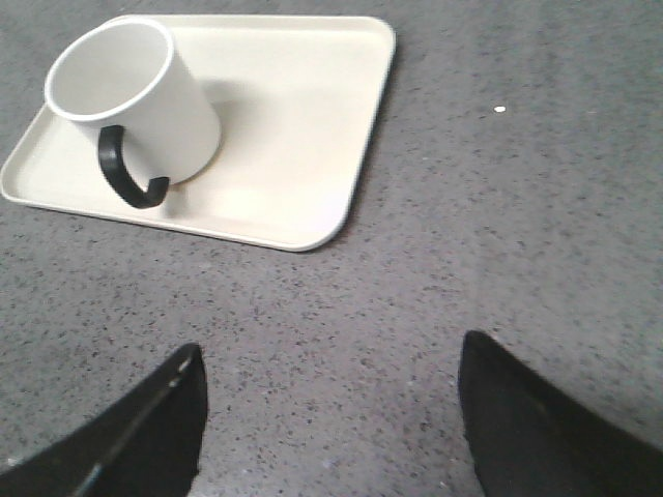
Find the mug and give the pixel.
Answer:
(136, 93)

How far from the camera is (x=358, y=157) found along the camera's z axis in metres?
0.354

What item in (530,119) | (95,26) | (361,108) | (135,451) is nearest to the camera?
(135,451)

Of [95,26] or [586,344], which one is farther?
[95,26]

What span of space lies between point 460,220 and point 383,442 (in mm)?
143

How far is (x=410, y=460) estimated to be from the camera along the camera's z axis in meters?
0.266

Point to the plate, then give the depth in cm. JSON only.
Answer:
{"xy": [299, 125], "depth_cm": 39.8}

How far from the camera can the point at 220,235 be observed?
0.353m

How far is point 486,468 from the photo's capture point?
0.331 ft

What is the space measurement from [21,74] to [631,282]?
1.860 ft

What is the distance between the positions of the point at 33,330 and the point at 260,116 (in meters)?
0.229

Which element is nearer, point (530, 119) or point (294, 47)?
point (530, 119)

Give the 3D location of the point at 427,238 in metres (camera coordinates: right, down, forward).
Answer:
(0.063, 0.001, 0.327)

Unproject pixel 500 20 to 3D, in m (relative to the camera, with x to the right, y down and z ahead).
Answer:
(0.137, -0.172, 0.409)

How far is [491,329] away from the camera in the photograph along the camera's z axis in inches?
11.39

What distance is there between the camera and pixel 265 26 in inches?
18.20

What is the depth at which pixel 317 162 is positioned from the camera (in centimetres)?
37.6

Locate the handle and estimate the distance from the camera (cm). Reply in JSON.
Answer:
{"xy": [126, 177], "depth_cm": 32.7}

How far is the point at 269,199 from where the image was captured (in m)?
0.369

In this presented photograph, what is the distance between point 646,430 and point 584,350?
45 millimetres
